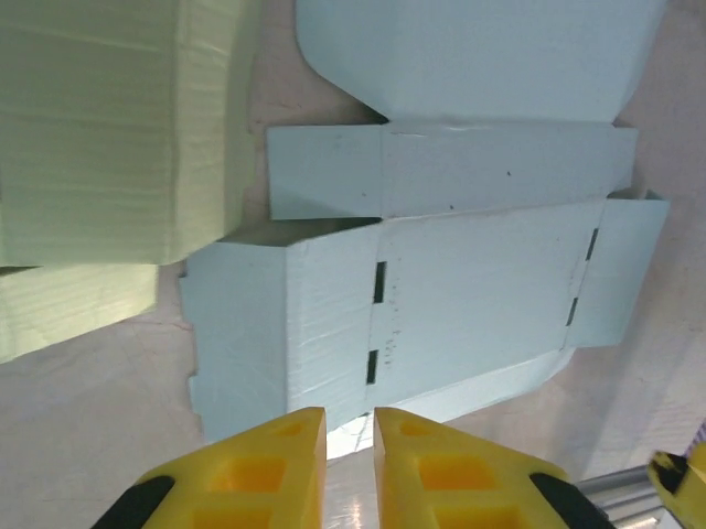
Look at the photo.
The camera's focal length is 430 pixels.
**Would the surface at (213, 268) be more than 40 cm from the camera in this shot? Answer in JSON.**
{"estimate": false}

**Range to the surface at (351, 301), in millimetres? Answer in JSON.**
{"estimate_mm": 182}

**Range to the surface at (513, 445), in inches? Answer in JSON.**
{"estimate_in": 13.1}

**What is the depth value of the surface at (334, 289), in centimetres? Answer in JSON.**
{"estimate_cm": 17.4}

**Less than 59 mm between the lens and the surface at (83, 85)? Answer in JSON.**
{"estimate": false}

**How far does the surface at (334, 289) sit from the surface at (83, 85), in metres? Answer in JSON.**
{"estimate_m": 0.106}

